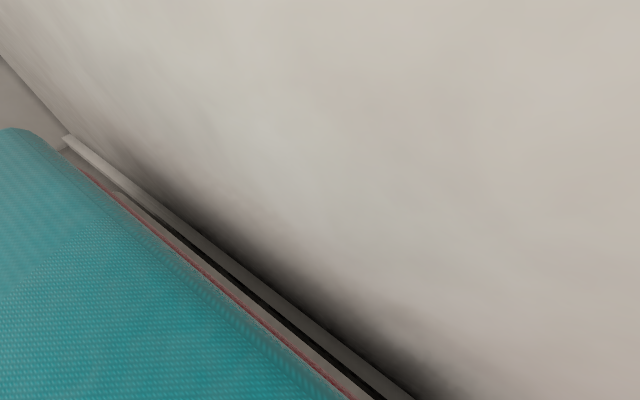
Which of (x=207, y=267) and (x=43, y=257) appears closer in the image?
(x=43, y=257)

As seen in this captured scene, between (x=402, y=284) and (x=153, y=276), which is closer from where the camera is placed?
(x=402, y=284)

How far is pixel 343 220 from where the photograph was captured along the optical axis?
0.502 metres

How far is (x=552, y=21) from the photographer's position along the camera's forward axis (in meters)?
0.177

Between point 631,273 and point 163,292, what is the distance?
0.687 metres

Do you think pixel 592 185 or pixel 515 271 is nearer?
pixel 592 185

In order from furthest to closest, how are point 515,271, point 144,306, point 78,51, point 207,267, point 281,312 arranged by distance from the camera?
point 281,312 → point 207,267 → point 78,51 → point 144,306 → point 515,271

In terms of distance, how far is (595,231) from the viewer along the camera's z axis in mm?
247

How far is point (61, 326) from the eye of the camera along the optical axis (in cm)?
52.7

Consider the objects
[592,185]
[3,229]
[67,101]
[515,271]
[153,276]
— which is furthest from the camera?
[67,101]

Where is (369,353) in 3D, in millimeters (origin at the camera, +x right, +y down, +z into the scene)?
(183, 568, 1030)

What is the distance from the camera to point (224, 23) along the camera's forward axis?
0.354 metres

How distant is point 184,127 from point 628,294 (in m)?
0.781

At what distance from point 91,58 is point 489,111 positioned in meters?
0.948

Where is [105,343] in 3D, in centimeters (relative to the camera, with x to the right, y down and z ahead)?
(-39.1, 26.2, 50.8)

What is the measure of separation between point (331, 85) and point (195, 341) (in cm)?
49.5

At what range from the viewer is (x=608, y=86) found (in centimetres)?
18.1

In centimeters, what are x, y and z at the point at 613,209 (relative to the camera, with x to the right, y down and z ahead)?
(23.9, 0.8, 22.7)

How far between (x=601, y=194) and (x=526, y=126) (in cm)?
8.2

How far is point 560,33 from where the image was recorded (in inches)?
7.03

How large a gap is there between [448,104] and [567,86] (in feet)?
0.265

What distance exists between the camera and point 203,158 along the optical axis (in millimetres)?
725

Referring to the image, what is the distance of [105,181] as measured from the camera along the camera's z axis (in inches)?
73.65
